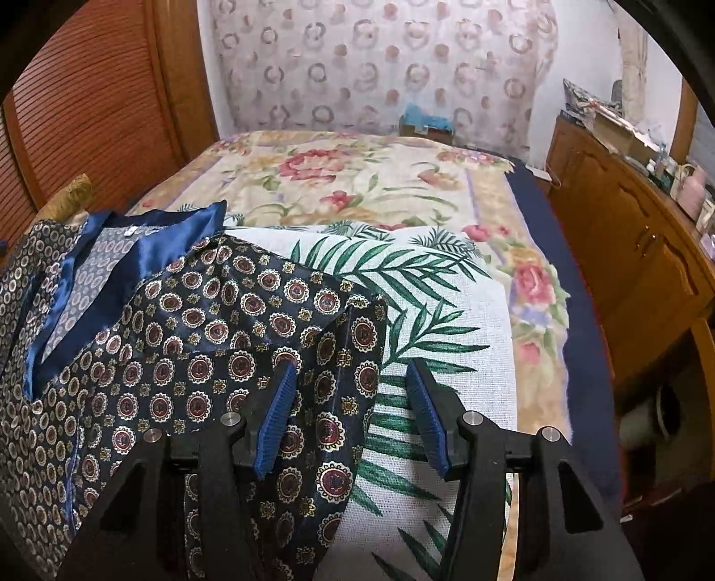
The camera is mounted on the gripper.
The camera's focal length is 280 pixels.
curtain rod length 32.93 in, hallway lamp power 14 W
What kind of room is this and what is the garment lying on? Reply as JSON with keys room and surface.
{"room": "bedroom", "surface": "white cloth with green leaf print, spread on a bed"}
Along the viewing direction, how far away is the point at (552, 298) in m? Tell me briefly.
Roughly 0.479 metres.
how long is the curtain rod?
The curtain rod is 32.93 in long.
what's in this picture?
A wrist-camera view of a robot gripper over a bed, with a dark patterned satin garment lying on a white cloth with green palm leaves.
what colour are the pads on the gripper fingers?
Blue
